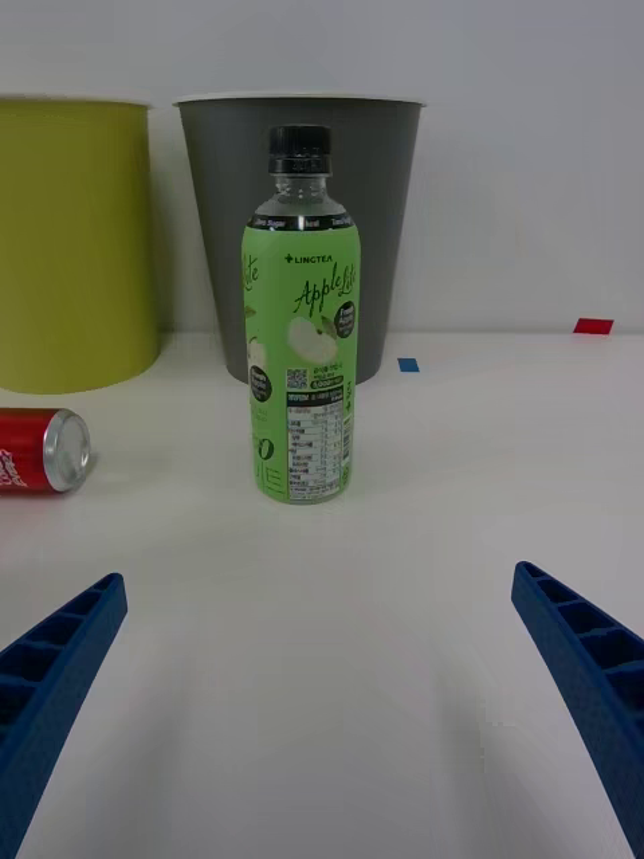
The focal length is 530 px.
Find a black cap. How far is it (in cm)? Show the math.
Location: (287, 148)
Endpoints: (270, 149), (329, 149)
Apparent span = 329 - 270 = 59 px
Physical span ≈ 2.9 cm
Distance from the camera = focal length * physical span / apparent span = 530 * 2.9 / 59 = 26.1 cm
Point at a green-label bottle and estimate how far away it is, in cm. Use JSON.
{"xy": [301, 263], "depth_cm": 26.0}
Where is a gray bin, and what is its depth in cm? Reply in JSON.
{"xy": [227, 148], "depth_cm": 37.9}
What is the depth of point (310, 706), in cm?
21.6
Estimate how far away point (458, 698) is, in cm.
21.9
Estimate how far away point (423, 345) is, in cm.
59.6
